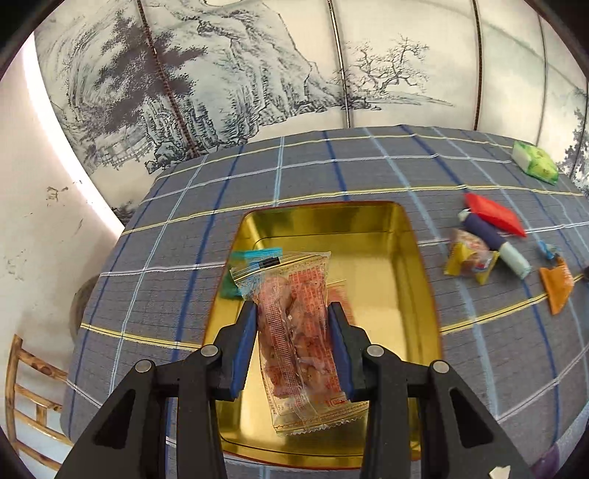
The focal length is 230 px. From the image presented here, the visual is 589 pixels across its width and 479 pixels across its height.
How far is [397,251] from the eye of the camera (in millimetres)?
232

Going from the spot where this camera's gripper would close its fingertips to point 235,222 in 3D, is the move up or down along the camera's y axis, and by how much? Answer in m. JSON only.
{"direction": "up", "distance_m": 0.076}

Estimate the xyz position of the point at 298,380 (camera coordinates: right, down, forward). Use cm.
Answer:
(0.3, 6.7, 10.3)

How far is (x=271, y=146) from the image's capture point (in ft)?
1.602

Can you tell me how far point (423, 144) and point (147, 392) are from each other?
55.9 cm

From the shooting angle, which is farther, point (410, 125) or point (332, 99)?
point (332, 99)

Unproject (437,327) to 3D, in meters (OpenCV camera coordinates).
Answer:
(0.104, 0.055, 0.132)

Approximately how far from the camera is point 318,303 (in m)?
0.114

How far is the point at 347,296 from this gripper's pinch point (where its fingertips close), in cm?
10.3

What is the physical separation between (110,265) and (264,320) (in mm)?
390

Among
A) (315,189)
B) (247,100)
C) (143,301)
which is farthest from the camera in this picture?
(247,100)

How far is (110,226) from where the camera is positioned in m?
0.777

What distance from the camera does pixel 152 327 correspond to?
22.7 cm

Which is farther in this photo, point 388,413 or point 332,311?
point 332,311

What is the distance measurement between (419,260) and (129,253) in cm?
43.7

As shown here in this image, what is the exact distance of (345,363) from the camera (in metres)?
0.077

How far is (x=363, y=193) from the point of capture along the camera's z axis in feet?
1.034

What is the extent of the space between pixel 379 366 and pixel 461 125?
0.864 meters

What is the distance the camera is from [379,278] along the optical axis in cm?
22.3

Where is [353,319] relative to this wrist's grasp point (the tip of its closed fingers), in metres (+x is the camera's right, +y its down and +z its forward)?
(0.057, 0.029, 0.068)

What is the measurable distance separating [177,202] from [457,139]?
2.220 feet

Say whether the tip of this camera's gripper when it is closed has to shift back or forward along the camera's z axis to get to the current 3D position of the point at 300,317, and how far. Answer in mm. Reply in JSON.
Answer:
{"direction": "back", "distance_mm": 18}

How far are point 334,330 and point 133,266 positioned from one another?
0.354 meters

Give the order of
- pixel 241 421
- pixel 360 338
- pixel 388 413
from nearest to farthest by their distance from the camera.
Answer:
pixel 388 413 < pixel 360 338 < pixel 241 421

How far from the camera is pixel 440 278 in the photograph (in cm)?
20.5

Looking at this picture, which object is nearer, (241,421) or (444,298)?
(241,421)

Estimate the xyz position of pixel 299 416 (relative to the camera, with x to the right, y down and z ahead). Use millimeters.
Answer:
(3, 89, 98)
